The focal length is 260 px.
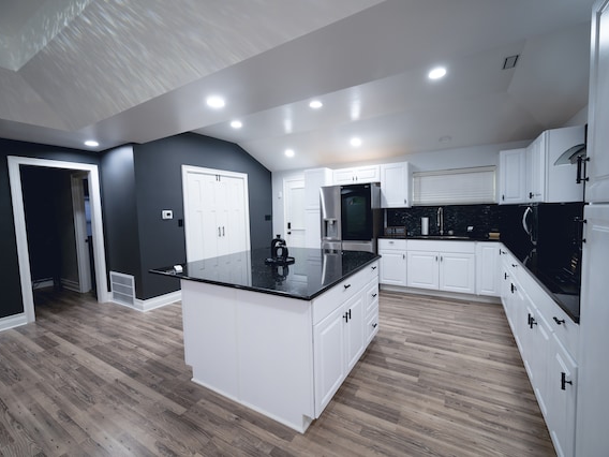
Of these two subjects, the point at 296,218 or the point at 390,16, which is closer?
the point at 390,16

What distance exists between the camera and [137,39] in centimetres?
184

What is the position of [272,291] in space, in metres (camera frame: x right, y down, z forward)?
(-0.19, 0.38, 1.58)

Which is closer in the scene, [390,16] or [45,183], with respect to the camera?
[390,16]

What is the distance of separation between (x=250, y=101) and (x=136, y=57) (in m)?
0.92

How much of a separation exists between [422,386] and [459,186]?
3412mm

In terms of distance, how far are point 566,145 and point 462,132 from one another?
1.63m

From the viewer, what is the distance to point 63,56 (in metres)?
2.13

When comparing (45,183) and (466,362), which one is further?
(45,183)

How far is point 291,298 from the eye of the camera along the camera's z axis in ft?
5.31

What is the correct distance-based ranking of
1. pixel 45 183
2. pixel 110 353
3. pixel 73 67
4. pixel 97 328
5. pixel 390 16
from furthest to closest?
pixel 45 183, pixel 97 328, pixel 110 353, pixel 73 67, pixel 390 16

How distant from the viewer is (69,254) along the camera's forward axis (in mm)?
4962

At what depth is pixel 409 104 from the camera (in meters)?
3.27

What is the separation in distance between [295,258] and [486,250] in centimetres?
290

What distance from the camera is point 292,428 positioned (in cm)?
168

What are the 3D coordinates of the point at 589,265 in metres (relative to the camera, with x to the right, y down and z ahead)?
(1.09, 0.14, 1.03)

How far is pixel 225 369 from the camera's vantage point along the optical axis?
6.47ft

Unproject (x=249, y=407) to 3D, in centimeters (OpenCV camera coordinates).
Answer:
(-39, 127, 187)

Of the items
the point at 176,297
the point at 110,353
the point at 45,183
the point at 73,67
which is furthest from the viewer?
the point at 45,183

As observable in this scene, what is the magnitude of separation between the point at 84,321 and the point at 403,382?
398 centimetres

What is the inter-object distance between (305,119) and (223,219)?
7.80 ft

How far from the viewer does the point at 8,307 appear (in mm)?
3349

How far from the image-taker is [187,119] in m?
2.88
